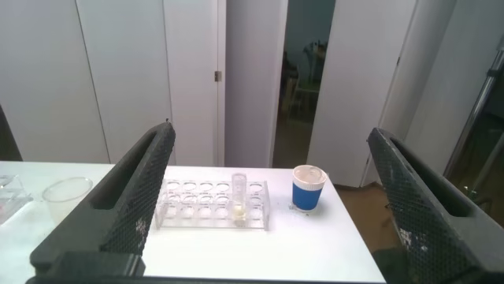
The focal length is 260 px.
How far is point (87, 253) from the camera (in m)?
0.063
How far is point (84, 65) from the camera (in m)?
1.296
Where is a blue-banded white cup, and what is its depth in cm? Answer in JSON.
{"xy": [309, 176], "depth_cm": 57.4}
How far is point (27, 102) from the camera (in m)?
1.263
